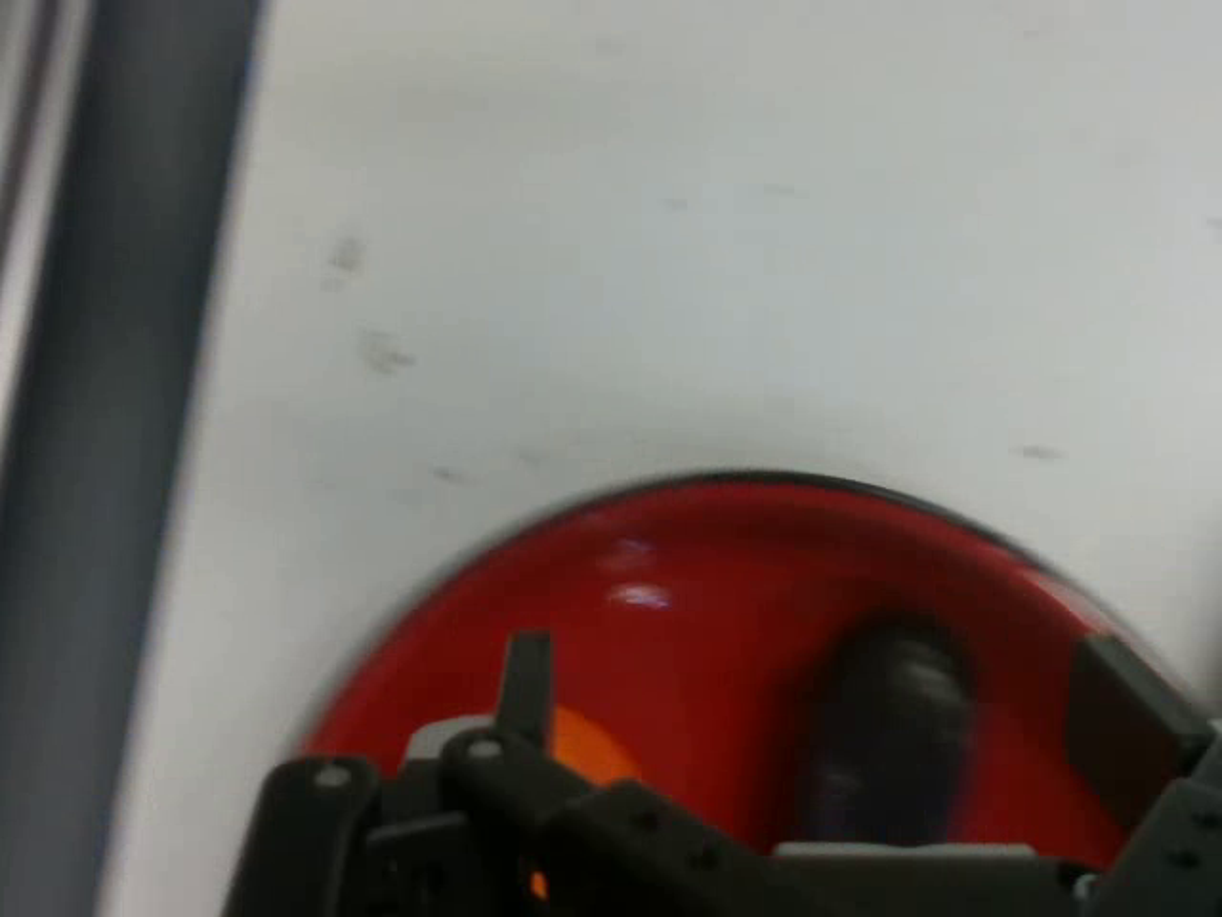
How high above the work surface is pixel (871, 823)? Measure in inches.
1.7

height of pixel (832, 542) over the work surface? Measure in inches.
0.8

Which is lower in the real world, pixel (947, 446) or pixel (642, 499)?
pixel (947, 446)

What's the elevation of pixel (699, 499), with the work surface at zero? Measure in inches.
1.2

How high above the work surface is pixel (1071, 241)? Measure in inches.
0.0

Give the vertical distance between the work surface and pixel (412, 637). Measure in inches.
1.4

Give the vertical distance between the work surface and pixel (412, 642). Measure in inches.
1.4

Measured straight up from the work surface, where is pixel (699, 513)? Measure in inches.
1.1

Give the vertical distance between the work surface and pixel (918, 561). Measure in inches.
1.0

